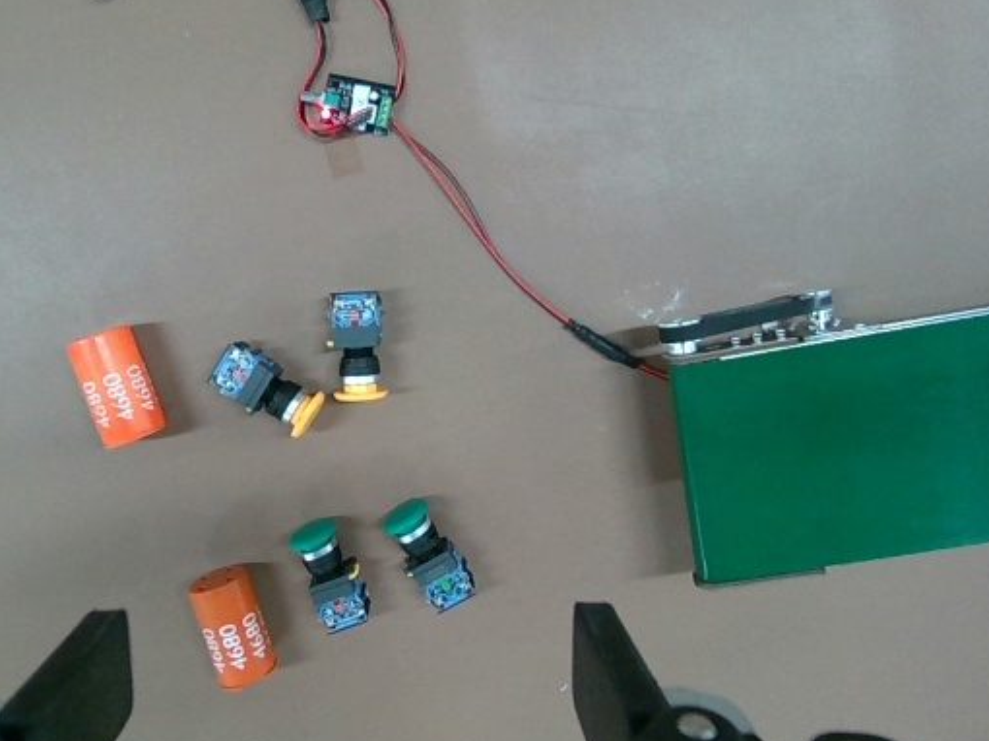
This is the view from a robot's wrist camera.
Input: If the orange cylinder at pixel (223, 594) were moved to the other side of the green button at pixel (408, 516), which way would it travel in the picture, right or left?
Output: Right
Input: For a viewer looking at a mirror reflection of this photo, which item sits on the left-hand side, the green button at pixel (408, 516) or the orange cylinder at pixel (223, 594)?
Output: The green button
